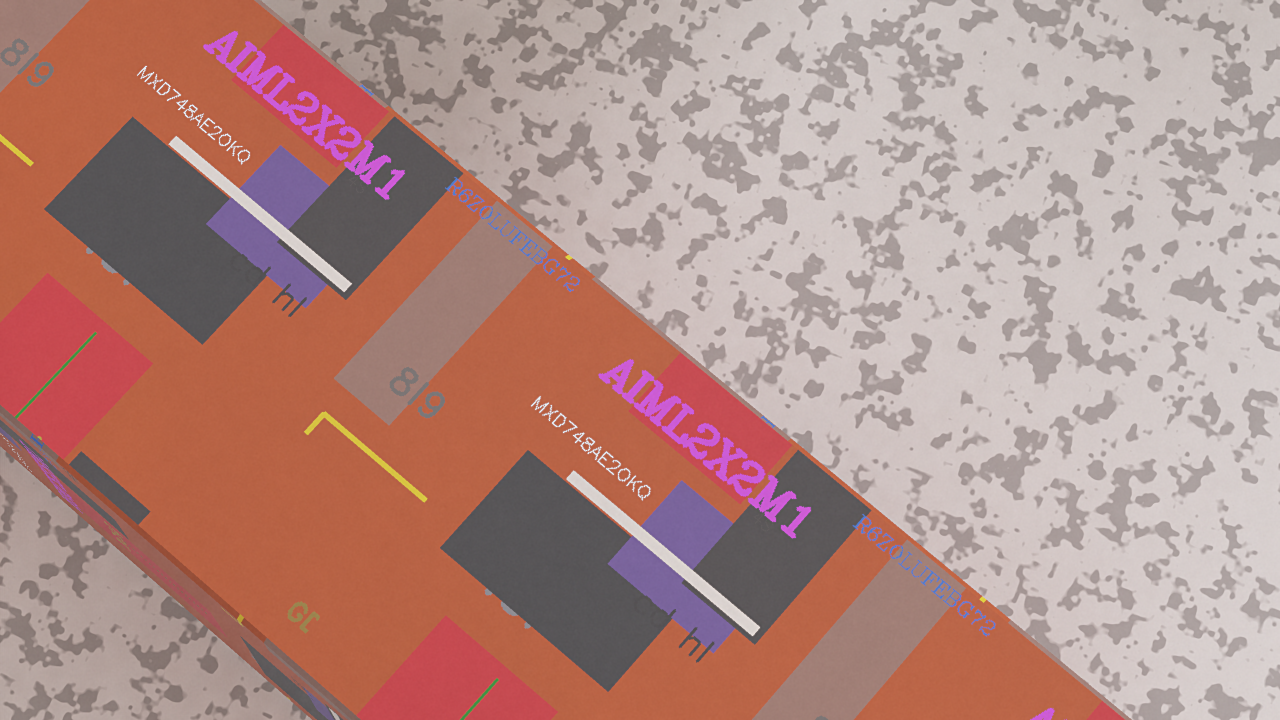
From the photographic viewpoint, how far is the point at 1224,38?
1.858ft

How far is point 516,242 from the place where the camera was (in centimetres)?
48.9

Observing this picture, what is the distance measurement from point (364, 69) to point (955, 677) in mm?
162

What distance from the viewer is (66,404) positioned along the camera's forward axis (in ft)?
1.59

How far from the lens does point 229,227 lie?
491mm

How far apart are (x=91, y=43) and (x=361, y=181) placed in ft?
0.15

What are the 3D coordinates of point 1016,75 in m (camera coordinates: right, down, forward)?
(0.063, -0.048, 0.565)

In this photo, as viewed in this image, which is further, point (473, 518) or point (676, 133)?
point (676, 133)

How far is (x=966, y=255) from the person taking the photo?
1.825 ft

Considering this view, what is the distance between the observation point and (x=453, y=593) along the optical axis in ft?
1.56

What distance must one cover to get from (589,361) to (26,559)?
0.376 feet

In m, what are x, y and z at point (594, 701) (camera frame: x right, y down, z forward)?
(-0.006, 0.048, 0.471)

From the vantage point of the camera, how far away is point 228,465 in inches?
18.93

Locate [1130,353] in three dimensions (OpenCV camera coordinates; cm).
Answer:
(8.1, -0.1, 55.1)

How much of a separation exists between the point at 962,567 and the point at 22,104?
16.7 centimetres

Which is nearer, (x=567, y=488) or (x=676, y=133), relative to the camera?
(x=567, y=488)

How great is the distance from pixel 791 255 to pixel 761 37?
0.04m

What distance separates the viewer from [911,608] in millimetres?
474

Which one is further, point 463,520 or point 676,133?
point 676,133

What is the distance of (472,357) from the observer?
485 millimetres

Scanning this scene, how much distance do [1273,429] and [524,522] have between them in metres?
0.14
